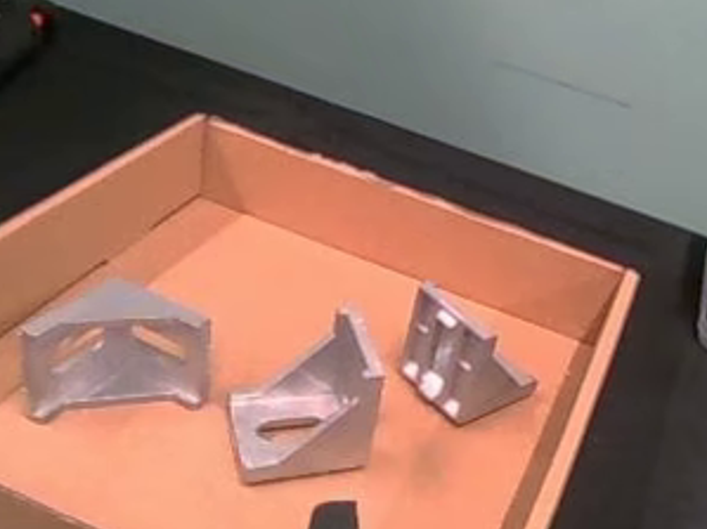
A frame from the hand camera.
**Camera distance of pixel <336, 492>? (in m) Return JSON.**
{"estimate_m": 0.300}

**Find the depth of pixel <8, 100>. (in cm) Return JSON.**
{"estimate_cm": 48.2}

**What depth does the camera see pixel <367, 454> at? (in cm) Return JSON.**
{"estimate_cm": 30.4}

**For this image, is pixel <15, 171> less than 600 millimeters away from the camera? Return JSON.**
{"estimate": true}

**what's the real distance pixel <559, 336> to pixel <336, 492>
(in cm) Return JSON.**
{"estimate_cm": 13.2}

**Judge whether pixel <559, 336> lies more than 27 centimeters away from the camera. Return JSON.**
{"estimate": true}

